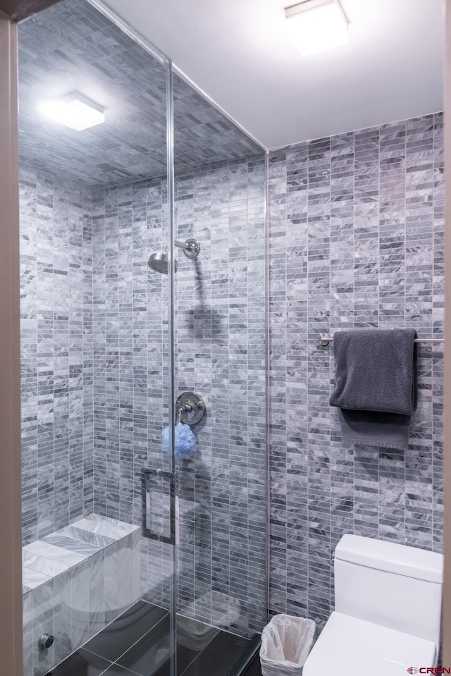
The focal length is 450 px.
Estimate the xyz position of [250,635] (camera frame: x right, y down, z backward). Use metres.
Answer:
(0.12, 1.47, -2.24)

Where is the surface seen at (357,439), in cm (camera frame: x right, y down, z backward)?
(60, 46, -204)

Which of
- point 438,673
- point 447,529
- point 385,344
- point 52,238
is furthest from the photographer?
point 385,344

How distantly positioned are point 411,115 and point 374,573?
195 cm

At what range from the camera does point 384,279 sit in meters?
2.05

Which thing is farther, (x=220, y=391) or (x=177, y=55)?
(x=220, y=391)

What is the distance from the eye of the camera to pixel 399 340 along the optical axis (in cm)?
194

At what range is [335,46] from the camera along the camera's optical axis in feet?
4.79

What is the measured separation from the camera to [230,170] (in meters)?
2.11

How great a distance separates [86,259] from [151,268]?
276 mm

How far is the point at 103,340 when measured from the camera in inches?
54.2

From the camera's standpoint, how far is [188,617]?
1880mm

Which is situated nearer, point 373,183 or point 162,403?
point 162,403

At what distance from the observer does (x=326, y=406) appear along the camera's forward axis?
2.18 metres

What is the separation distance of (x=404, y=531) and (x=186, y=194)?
1729mm

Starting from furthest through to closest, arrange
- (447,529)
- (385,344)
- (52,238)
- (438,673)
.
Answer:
(385,344) > (438,673) > (52,238) > (447,529)

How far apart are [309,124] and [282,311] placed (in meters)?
0.87

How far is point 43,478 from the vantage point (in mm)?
1173

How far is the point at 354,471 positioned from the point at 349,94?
63.9 inches

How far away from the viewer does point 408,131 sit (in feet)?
6.55

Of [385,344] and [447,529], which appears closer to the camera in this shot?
[447,529]

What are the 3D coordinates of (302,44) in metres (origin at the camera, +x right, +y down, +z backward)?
(0.24, -0.92, -1.43)

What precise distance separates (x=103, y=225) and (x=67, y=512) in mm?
828
